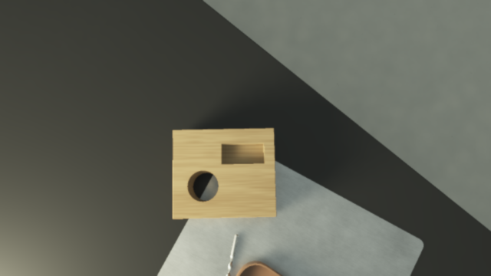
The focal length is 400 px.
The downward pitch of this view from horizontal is 82 degrees.
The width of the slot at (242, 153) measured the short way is 2.9 cm.
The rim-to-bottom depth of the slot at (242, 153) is 1.4 cm.
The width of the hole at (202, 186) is 4.3 cm.
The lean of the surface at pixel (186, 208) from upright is 90 degrees.
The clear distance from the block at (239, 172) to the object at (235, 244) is 2.9 cm.
